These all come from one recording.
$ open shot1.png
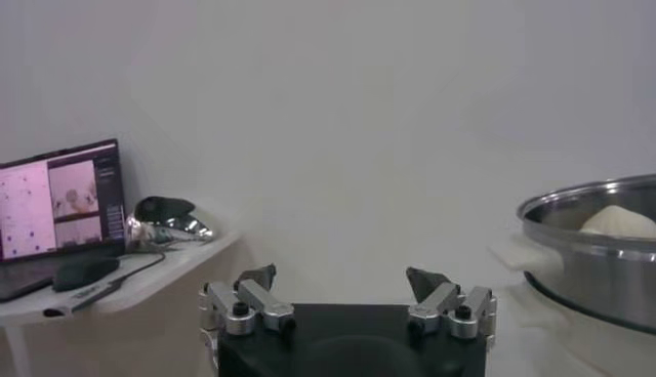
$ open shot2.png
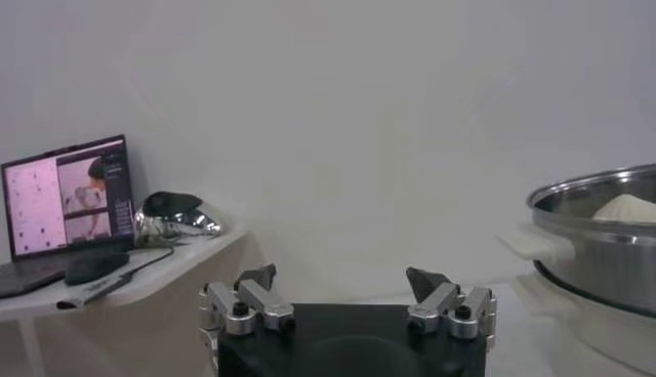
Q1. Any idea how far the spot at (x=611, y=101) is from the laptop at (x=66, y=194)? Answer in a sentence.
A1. The vector from the spot at (x=611, y=101) to the laptop at (x=66, y=194) has a length of 46.4 inches.

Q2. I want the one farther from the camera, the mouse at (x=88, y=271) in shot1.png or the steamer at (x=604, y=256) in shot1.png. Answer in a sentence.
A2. Ranking the mouse at (x=88, y=271) in shot1.png and the steamer at (x=604, y=256) in shot1.png by depth, the farther comes out as the mouse.

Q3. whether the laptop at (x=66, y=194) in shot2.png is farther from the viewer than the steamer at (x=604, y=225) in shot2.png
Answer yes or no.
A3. Yes.

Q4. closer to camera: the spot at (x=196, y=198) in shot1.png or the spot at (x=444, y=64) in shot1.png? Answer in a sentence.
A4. Looking at the spot at (x=196, y=198) in shot1.png and the spot at (x=444, y=64) in shot1.png, the camera sits closer to the spot at (x=444, y=64) in shot1.png.

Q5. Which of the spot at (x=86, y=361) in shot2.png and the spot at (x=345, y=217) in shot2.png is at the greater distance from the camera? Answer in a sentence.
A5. In terms of distance to the camera, between the spot at (x=86, y=361) in shot2.png and the spot at (x=345, y=217) in shot2.png the larger belongs to the spot at (x=86, y=361) in shot2.png.

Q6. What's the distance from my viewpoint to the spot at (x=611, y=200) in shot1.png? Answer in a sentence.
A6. The spot at (x=611, y=200) in shot1.png has a depth from the camera of 16.8 inches.

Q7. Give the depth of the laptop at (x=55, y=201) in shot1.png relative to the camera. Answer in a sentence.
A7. Looking through the camera, the laptop at (x=55, y=201) in shot1.png is about 31.6 inches away.

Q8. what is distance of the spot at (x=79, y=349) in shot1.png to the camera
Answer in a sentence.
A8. The distance from the camera to the spot at (x=79, y=349) in shot1.png is 34.5 inches.

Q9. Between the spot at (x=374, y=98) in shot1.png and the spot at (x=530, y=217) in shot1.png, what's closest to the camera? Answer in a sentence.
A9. Of the spot at (x=374, y=98) in shot1.png and the spot at (x=530, y=217) in shot1.png, the lower depth value goes to the spot at (x=530, y=217) in shot1.png.

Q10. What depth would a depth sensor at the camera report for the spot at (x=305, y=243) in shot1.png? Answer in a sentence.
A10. The spot at (x=305, y=243) in shot1.png sits 29.2 inches from the camera.

